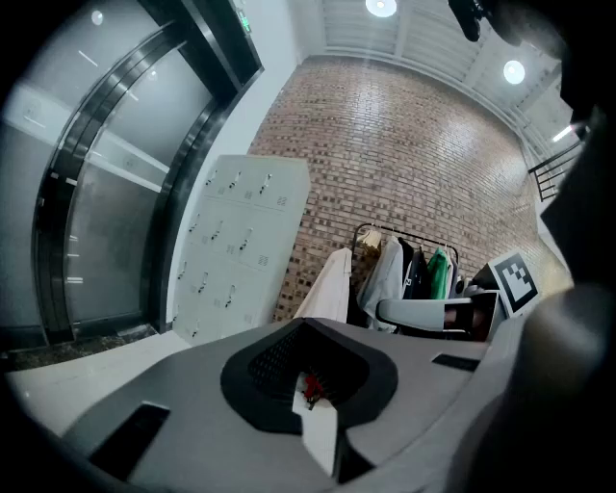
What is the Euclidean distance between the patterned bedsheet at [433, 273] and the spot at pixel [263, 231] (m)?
Not in view
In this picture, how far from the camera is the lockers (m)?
1.02 m
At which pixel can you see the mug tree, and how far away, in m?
Not in frame
